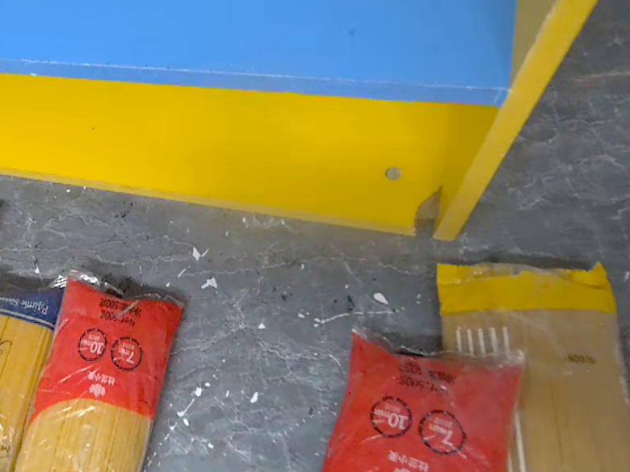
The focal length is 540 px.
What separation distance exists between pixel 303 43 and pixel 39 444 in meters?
0.269

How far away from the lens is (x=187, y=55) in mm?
284

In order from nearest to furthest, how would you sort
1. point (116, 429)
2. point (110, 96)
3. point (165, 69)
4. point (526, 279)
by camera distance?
point (165, 69), point (116, 429), point (526, 279), point (110, 96)

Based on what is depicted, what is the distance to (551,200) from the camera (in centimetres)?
41.8

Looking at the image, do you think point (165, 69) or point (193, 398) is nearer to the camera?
point (165, 69)

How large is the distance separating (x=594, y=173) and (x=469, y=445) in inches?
7.86

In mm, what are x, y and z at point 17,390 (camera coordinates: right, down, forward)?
(-196, 98, 320)

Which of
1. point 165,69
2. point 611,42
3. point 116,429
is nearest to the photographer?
point 165,69

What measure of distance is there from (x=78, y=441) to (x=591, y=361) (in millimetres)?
285

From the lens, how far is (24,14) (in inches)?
11.70

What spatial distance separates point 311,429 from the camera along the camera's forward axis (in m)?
0.351

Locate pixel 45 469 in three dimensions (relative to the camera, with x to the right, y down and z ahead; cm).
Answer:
(-16.3, 13.7, 29.9)

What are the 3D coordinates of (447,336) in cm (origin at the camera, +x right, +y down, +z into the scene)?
(7.1, 5.7, 36.6)

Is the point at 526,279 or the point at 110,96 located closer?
the point at 526,279

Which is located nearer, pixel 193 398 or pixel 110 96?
pixel 193 398

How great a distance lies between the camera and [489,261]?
40.0cm

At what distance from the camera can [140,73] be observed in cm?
28.4

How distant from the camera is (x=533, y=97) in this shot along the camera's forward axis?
0.914ft

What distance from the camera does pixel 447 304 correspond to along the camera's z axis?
0.372 metres

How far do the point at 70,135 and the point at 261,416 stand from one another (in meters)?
0.260

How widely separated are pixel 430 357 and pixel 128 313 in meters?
0.180

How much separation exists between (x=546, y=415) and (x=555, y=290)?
0.067m

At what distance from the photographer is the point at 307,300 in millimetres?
384
